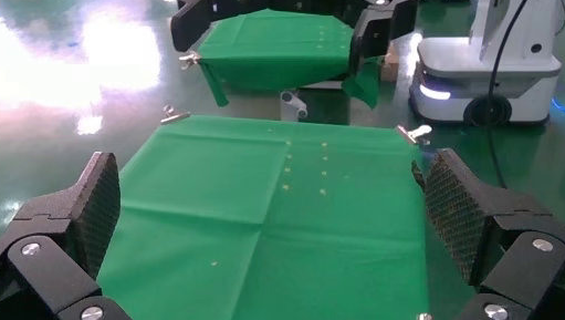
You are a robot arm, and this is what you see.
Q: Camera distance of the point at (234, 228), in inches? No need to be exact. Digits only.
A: 32
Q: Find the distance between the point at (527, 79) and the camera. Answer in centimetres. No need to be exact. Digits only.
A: 212
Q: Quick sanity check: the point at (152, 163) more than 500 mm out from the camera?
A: yes
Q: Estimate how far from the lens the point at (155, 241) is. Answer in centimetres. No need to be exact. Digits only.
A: 77
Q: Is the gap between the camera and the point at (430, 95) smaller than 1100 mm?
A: no
